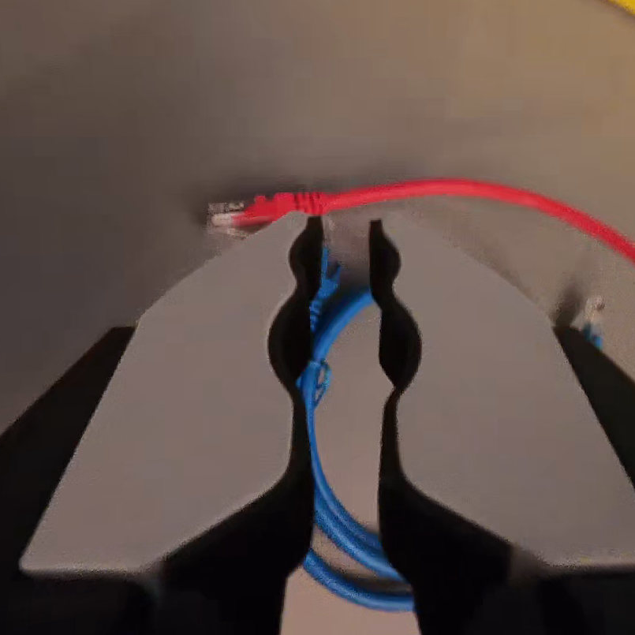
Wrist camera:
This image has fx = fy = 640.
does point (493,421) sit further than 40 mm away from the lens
Yes.
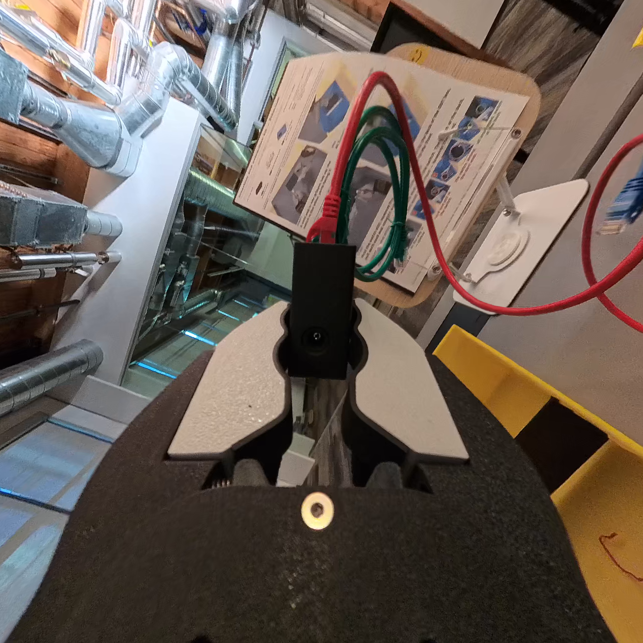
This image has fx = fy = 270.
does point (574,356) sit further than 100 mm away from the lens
Yes.
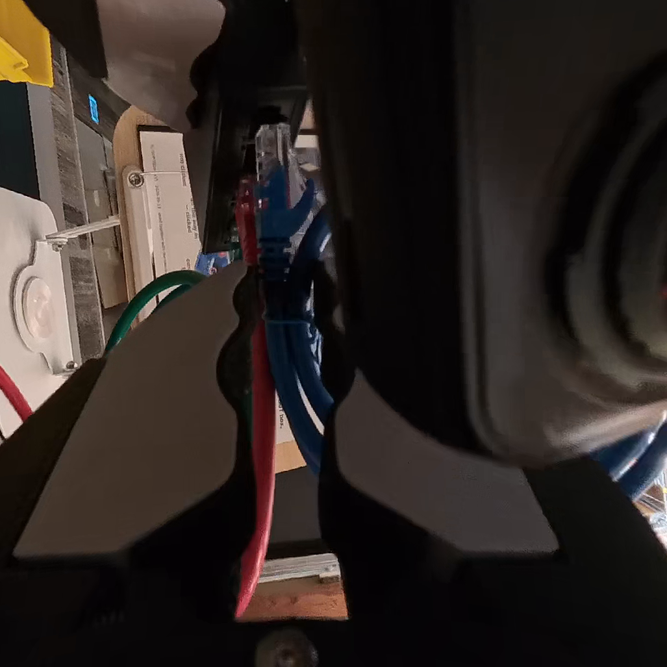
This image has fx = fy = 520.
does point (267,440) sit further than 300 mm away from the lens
No.
